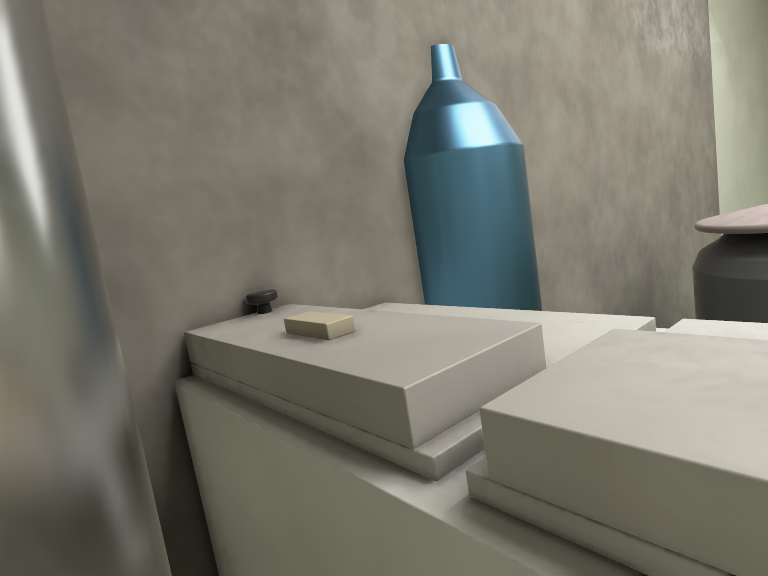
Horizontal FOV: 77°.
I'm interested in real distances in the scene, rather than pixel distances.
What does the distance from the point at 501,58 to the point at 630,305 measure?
1.035 meters

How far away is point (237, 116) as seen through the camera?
0.801 meters

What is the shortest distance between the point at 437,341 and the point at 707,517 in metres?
0.276

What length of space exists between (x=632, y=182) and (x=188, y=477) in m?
1.734

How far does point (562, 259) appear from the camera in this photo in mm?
1464

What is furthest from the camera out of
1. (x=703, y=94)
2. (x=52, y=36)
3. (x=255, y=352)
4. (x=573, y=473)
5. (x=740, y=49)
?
(x=740, y=49)

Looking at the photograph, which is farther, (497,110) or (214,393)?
(497,110)

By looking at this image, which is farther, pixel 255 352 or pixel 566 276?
pixel 566 276

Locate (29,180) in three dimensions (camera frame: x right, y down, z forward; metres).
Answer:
(-0.109, -0.033, 0.147)

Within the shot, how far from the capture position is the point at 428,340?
477mm

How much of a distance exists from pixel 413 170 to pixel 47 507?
3.156 ft

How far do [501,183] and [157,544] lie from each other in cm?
96.5

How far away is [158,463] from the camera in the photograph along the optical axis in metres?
0.727

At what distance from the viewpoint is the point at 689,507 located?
0.217 meters

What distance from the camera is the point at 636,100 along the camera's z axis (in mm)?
1785

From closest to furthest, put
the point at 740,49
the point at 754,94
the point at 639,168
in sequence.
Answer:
the point at 639,168 → the point at 740,49 → the point at 754,94

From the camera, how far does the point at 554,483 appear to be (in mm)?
272

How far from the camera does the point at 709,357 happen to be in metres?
0.324

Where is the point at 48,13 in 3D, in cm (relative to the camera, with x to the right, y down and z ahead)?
(-44.3, -36.2, 63.3)

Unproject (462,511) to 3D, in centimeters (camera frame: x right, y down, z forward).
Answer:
(5.2, 14.7, 31.5)

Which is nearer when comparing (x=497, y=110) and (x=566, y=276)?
(x=497, y=110)

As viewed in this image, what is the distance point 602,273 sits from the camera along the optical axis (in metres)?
1.630

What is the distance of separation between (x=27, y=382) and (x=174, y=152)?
68.0 centimetres
